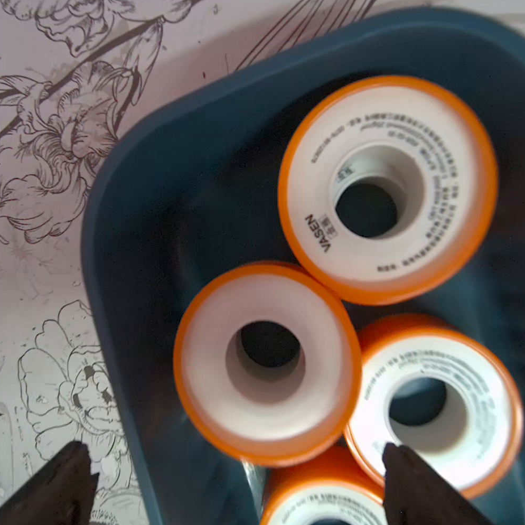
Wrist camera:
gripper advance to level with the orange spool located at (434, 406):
5.6 centimetres
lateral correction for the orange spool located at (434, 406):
Right
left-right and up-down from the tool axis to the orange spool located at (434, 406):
Right: 9.0 centimetres, then down: 4.2 centimetres
